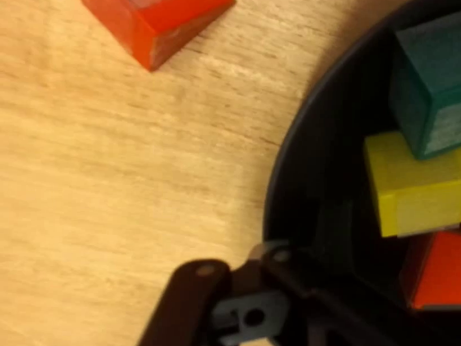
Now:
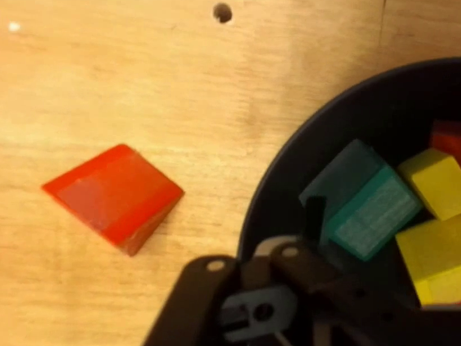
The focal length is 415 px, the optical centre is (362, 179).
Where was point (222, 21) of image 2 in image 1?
out of view
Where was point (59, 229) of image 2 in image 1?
[50, 11]
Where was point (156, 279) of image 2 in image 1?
[178, 109]
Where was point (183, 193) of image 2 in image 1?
[234, 2]
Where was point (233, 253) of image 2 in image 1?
[285, 99]
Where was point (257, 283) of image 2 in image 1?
on the gripper
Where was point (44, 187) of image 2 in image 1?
out of view
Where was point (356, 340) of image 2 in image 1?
on the gripper
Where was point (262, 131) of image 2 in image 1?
out of view
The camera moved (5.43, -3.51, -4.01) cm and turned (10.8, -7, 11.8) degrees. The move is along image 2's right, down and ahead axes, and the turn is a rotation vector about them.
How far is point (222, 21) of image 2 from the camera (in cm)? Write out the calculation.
In image 1: out of view, so can't triangulate
Depth ≈ 21.1 cm
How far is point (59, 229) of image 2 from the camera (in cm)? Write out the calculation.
In image 1: (50, 11)
Lens distortion: small
Without the rotation = (50, 11) rotated by (-10.8, 7, -11.8) degrees = (117, 159)
Disparity in y = 159 - 229 = -70 px
Pixels from centre = 159 - 179 = -20 px
Depth = (focal length × move down - pixels from centre × move ahead) / disparity = (415 × (-3.51) - (-20) × (-4.01)) / (-70) = (-1456.65 - 80.2) / (-70) = -1536.85 / (-70) = 22.0 cm
